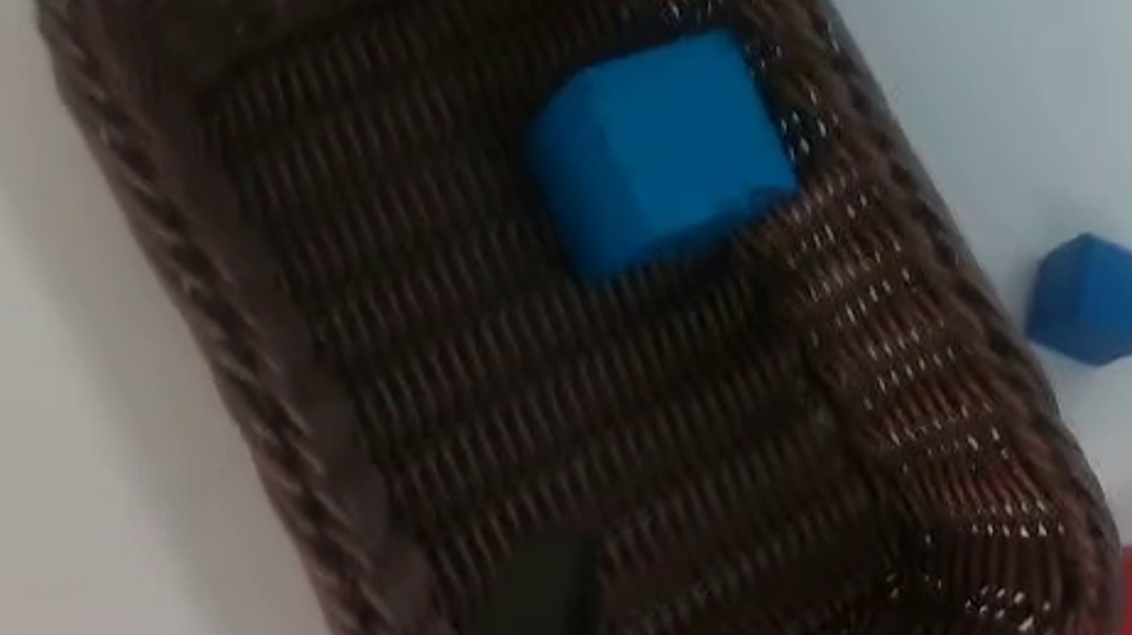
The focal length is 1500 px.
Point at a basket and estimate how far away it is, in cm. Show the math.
Position in the image: (131, 138)
Edges: (255, 466), (906, 140)
Size in the image = sqrt((906 - 255)^2 + (466 - 140)^2) = 728 px
Actual size ≈ 19.1 cm
Distance from the camera = focal length * actual size / size in the image = 1500 * 19.1 / 728 = 39.4 cm
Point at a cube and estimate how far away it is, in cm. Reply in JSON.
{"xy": [655, 155], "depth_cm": 39.5}
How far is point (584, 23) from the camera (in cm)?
46.4
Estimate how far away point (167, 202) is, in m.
0.361
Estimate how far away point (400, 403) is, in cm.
41.6
